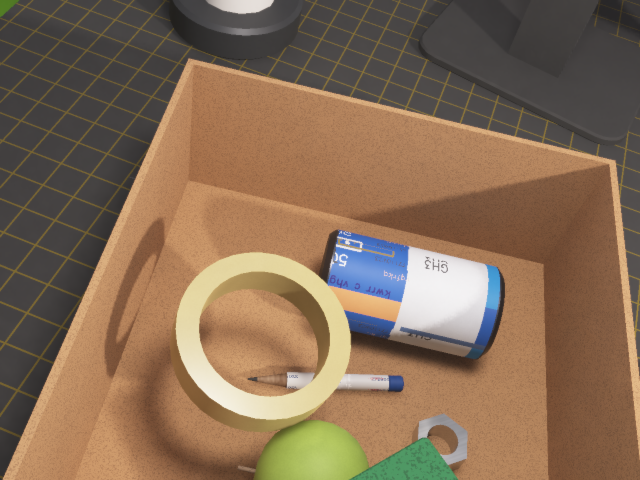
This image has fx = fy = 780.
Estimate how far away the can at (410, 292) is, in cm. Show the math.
Actual size ≈ 6.3 cm
Edge pixels: (399, 341), (421, 249)
Size in pixels = sqrt((421 - 399)^2 + (341 - 249)^2) = 95 px
Distance = focal length * actual size / size in pixels = 780 * 6.3 / 95 = 51.7 cm
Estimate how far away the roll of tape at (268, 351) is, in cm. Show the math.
Actual size ≈ 10.0 cm
Edge pixels: (195, 278), (321, 404)
Size in pixels = sqrt((321 - 195)^2 + (404 - 278)^2) = 178 px
Distance = focal length * actual size / size in pixels = 780 * 10.0 / 178 = 43.8 cm
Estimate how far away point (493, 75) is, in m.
0.75
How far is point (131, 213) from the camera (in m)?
0.44
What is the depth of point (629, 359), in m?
0.43
